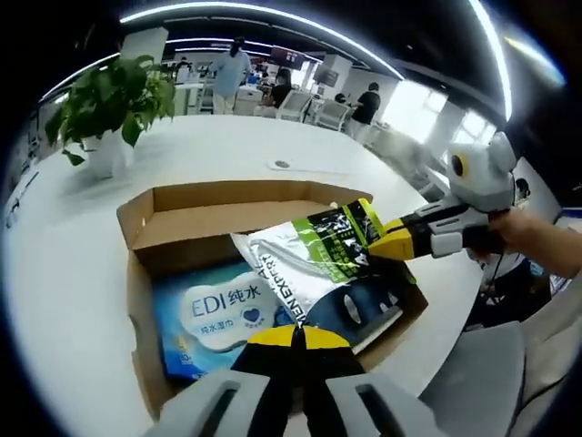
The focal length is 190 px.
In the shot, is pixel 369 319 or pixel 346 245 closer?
pixel 369 319

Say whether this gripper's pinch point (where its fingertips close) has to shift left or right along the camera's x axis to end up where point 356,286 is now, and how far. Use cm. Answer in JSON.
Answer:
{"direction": "right", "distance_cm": 5.3}

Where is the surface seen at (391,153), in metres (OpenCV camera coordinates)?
(2.237, -2.031, 3.983)

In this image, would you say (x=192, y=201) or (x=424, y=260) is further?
(x=424, y=260)

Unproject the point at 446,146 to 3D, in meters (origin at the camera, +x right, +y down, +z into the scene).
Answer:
(3.259, -2.018, 2.986)

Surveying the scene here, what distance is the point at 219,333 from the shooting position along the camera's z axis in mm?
151

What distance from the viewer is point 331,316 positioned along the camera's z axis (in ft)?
0.453

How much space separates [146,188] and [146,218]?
6.65 inches

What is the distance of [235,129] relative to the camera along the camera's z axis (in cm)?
62.8

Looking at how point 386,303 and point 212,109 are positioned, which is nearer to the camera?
point 386,303

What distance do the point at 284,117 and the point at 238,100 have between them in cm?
79.9

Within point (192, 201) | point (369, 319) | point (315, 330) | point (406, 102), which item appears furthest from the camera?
point (406, 102)

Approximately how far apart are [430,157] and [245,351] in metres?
4.829

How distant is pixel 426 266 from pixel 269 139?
2.101ft

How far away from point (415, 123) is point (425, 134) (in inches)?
15.04

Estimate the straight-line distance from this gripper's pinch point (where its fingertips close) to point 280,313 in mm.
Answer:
64

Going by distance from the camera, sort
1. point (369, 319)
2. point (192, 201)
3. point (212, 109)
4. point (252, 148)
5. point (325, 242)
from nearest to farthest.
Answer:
point (369, 319)
point (325, 242)
point (192, 201)
point (252, 148)
point (212, 109)

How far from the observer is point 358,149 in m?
0.926

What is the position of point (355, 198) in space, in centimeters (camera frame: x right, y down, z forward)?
(8.8, -6.0, 29.4)

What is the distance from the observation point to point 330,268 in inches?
6.47

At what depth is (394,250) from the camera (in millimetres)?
170

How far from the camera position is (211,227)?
186 mm

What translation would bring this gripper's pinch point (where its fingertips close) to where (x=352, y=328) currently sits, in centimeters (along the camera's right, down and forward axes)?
(4.5, 2.3, 1.3)

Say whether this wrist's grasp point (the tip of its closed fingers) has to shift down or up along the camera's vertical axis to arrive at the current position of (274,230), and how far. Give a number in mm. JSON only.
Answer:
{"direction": "up", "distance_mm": 56}

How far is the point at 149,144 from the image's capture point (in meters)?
0.414

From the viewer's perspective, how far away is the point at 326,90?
2861 mm

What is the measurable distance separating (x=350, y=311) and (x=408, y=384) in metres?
0.204
